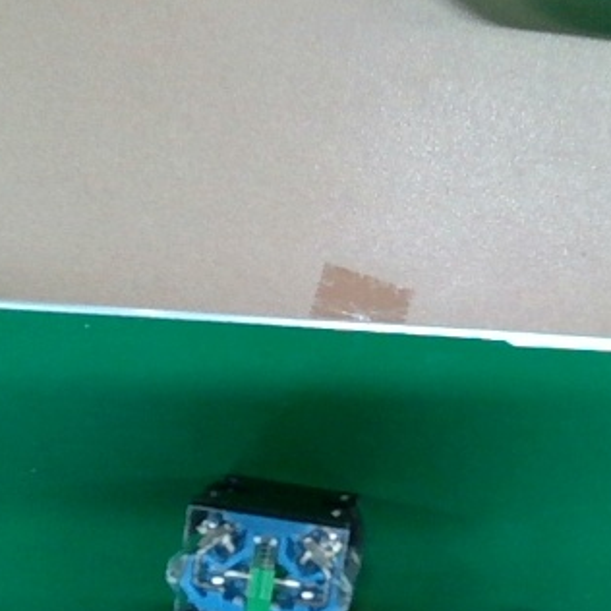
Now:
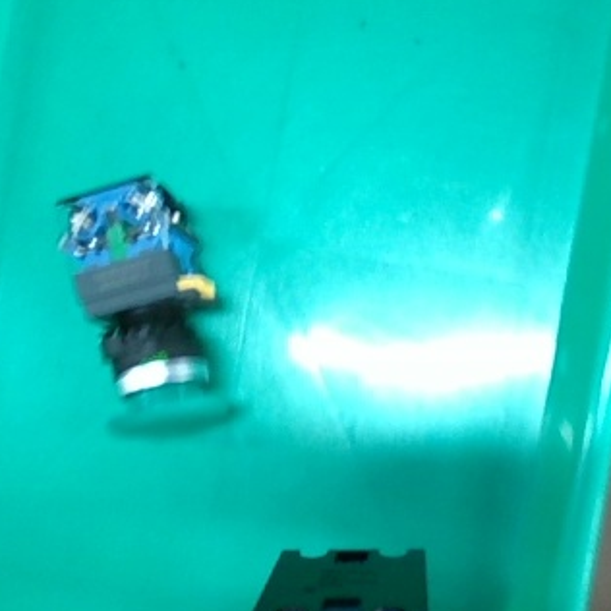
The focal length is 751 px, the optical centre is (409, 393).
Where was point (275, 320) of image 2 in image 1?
out of view
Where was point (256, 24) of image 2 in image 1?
out of view
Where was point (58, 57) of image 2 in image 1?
out of view
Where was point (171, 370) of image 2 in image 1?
out of view
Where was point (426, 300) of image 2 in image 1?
out of view
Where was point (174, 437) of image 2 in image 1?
out of view
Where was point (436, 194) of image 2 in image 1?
out of view
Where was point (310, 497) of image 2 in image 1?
out of view
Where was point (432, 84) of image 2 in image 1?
out of view
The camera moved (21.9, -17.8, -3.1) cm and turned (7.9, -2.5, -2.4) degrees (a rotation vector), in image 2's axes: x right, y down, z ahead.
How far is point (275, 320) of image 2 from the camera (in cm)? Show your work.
In image 1: out of view, so can't triangulate
Depth by eye ≈ 25.8 cm
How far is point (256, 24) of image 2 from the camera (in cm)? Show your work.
In image 1: out of view, so can't triangulate
Depth by eye ≈ 26.0 cm
